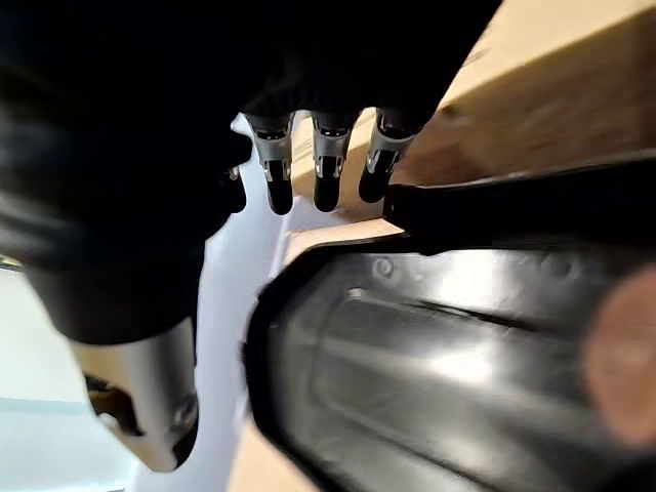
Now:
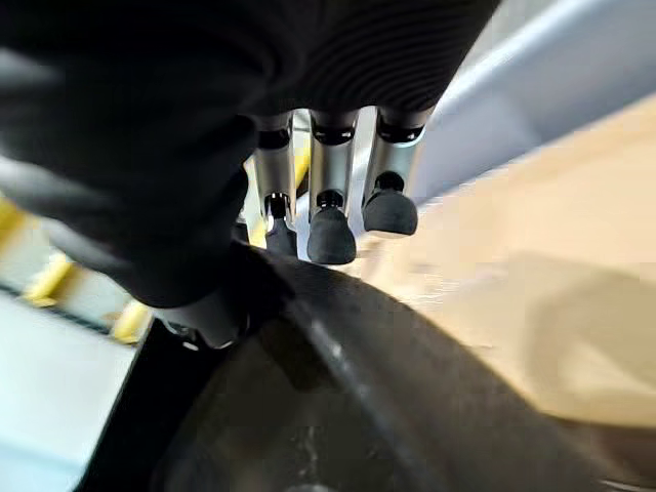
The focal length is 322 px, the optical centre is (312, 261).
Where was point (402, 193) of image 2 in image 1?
moved
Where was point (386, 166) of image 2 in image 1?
moved
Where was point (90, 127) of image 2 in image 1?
on the gripper
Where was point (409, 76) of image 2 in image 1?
on the gripper
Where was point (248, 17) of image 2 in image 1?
on the gripper
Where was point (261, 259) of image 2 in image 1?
on the gripper
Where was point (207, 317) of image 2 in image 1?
on the gripper
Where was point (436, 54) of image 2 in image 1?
on the gripper
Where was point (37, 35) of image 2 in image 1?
on the gripper
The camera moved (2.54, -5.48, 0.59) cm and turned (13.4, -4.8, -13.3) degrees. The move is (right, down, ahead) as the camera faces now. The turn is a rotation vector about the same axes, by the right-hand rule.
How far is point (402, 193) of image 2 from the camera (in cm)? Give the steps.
Same point in image 1: it moved, so can't triangulate
Estimated depth ~ 14.0 cm
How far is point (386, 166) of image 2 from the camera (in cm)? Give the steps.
Same point in image 1: it moved, so can't triangulate
Estimated depth ~ 13.4 cm
